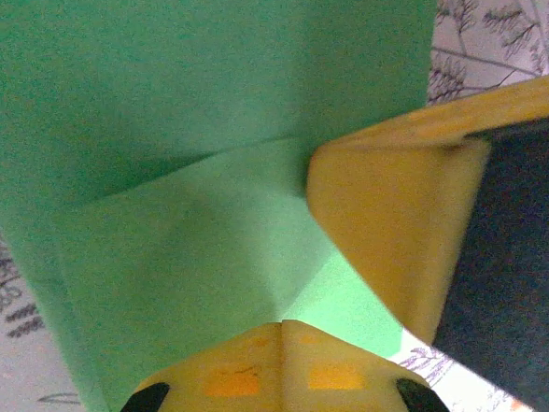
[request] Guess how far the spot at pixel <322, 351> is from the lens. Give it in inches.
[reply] Roughly 3 inches
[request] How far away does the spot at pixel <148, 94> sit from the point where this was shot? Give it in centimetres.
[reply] Roughly 6 centimetres
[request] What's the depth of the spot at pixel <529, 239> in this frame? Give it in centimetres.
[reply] Roughly 5 centimetres
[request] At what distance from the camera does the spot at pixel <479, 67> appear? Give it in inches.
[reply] Roughly 4 inches
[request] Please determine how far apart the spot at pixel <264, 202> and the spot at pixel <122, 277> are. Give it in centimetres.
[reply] Roughly 3 centimetres
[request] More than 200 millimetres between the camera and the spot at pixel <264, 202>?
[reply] No
